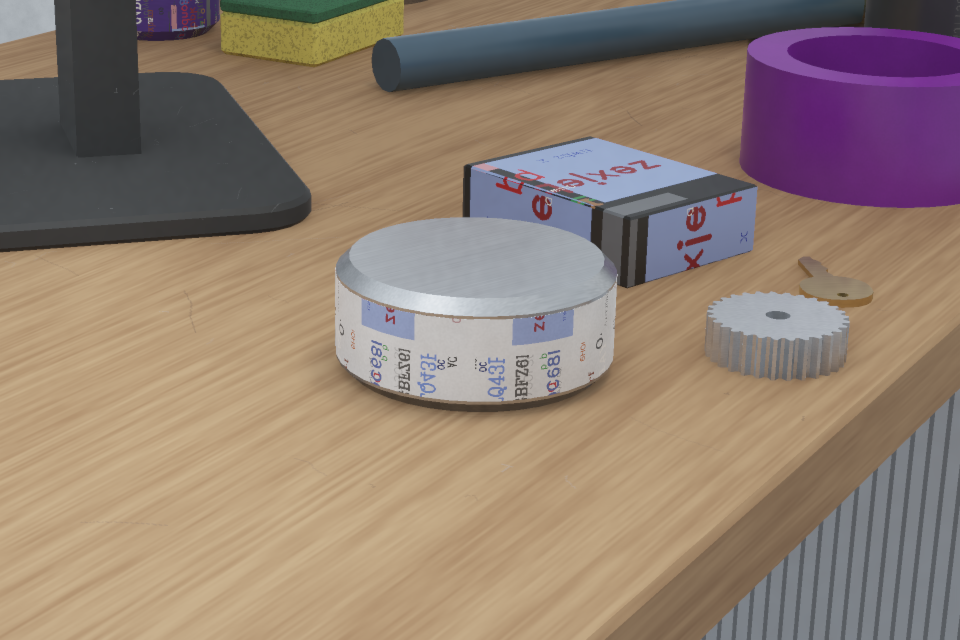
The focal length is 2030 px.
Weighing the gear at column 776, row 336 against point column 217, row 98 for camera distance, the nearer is the gear at column 776, row 336.
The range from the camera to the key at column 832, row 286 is 69.1 centimetres.
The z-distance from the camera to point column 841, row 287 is 69.0 centimetres.
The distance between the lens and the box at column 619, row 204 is 69.8 centimetres.
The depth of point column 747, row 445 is 57.0 centimetres.
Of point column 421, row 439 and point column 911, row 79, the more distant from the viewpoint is point column 911, row 79.
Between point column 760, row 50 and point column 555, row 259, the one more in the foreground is point column 555, row 259.
